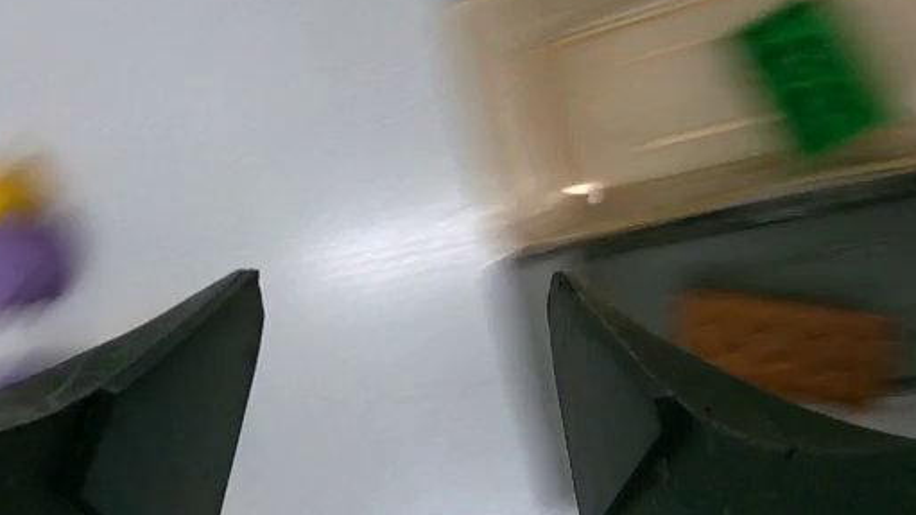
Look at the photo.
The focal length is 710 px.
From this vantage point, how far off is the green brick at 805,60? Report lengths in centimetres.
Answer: 22.7 centimetres or so.
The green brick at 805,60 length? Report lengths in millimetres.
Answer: Maybe 48 millimetres.
